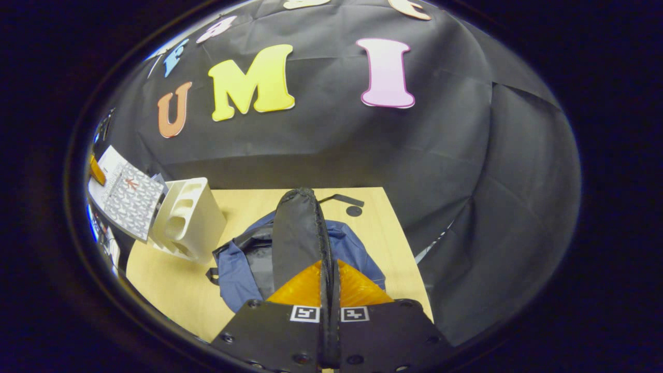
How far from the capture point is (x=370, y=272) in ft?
1.181

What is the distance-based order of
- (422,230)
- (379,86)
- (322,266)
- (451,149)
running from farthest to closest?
(422,230)
(451,149)
(379,86)
(322,266)

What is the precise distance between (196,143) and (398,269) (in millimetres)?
986

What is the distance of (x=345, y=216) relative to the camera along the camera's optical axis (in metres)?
0.612

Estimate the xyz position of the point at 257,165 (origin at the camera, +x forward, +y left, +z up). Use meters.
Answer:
(0.652, 0.291, 0.178)

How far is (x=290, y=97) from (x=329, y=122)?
0.169 metres

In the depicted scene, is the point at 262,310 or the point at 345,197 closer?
the point at 262,310

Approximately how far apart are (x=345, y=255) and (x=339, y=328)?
1.231 feet

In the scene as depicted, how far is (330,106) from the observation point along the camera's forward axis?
1.575 ft

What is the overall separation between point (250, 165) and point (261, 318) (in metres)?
0.705

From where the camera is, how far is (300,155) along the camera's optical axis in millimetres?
619

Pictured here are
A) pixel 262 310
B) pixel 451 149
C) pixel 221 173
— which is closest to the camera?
pixel 262 310

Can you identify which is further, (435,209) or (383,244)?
(435,209)

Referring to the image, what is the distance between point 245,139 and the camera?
0.577 m

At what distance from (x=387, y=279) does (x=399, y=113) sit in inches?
23.01

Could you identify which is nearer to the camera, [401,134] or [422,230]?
[401,134]

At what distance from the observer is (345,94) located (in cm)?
44.2

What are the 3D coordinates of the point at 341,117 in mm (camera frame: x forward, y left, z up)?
(503, -47, 322)

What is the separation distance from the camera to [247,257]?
1.406 ft

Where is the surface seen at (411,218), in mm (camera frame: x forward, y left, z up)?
(810, -434, -91)

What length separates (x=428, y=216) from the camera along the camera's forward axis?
783 mm

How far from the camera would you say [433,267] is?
873 millimetres

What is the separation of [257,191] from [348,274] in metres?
0.726
